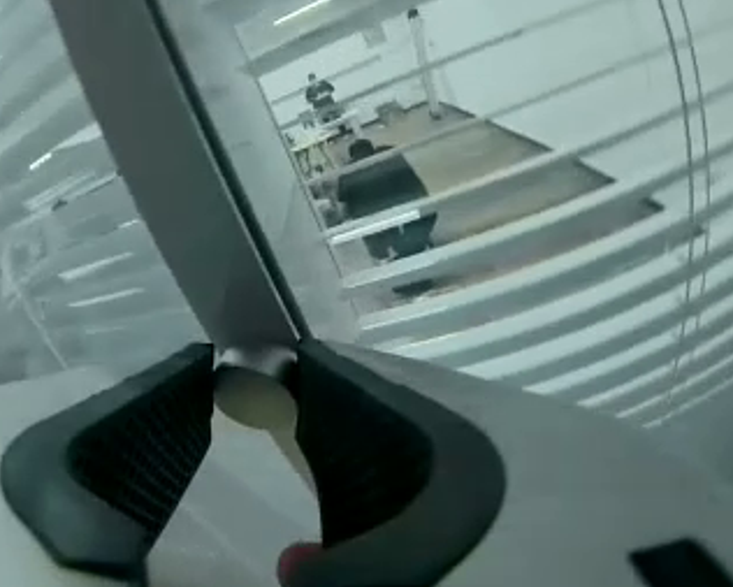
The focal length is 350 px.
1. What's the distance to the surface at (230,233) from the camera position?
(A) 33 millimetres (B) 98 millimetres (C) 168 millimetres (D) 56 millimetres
B
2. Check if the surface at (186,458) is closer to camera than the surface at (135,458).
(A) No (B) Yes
A
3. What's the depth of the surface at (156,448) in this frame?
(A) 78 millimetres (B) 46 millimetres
A
